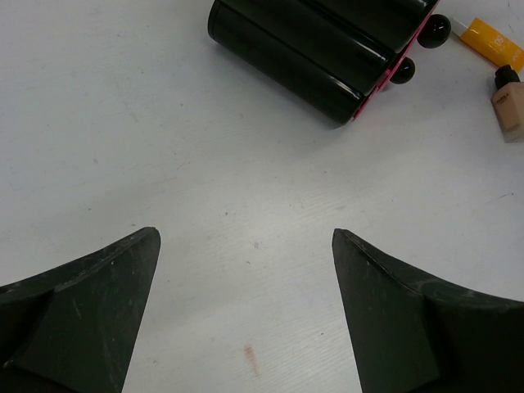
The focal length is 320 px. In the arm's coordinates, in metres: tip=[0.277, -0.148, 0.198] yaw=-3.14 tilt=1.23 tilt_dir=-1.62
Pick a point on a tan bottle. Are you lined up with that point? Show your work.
Tan bottle: pixel (508, 100)
Going straight down, the gripper lands at: (228, 276)
Error right in the picture ≈ 0.335 m
Error up in the picture ≈ 0.212 m
Picture right, in the arm's axes = (cos(yaw), sin(yaw)) = (cos(-3.14), sin(-3.14)) = (-1.000, -0.002)
Picture up, in the arm's axes = (-sin(yaw), cos(yaw)) = (0.002, -1.000)
Move = error right × picture right + error up × picture up = 0.335 × (-1.000, -0.002) + 0.212 × (0.002, -1.000) = (-0.335, -0.213) m
Goal = tip + move = (0.277, -0.148) + (-0.335, -0.213) = (-0.058, -0.361) m
Length of the move = √((-0.335)² + (-0.213)²) = 0.397 m
Lined up (within 0.02 m)? 0.397 ≥ 0.02, so no
